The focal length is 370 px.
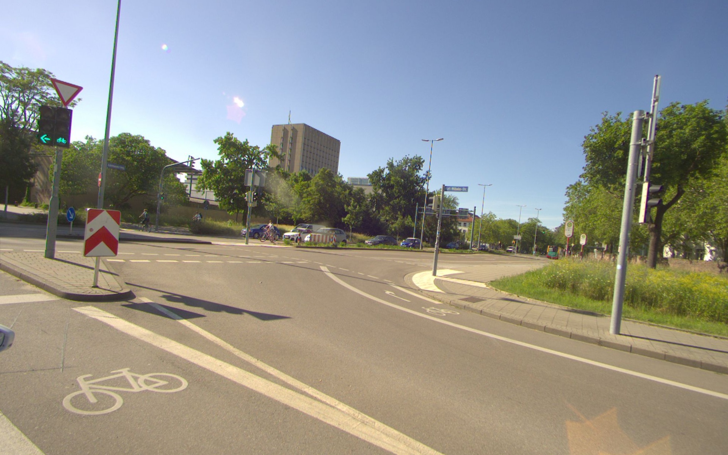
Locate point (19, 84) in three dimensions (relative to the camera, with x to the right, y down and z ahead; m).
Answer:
(-40.38, -17.26, 43.71)

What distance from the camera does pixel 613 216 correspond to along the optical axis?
157 ft

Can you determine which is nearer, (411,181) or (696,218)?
(696,218)

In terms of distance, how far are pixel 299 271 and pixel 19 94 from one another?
190ft

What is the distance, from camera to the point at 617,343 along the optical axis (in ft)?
24.0

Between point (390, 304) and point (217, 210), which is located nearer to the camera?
point (390, 304)

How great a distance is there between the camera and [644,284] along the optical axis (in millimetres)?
11332

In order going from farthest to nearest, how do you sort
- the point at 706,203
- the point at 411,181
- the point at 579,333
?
the point at 411,181, the point at 706,203, the point at 579,333

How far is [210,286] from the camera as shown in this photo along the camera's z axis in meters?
8.26

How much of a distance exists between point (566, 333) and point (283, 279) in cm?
707

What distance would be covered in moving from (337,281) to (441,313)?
3720mm

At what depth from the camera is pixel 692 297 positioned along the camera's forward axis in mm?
10310

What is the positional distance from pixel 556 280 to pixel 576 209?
5363cm

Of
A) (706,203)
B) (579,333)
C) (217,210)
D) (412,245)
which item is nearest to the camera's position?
(579,333)

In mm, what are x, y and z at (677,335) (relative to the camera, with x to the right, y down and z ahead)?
(7028, 2129, 8431)

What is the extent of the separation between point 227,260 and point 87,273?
215 inches

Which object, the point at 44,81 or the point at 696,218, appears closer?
the point at 44,81

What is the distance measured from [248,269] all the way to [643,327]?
1064 centimetres

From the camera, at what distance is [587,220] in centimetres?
5906

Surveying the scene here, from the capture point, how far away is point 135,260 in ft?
33.6

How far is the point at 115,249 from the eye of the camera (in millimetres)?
6379

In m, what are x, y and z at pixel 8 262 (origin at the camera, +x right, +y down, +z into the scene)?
(-7.02, 0.47, 7.36)

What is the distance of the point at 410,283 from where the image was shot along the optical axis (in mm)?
12859
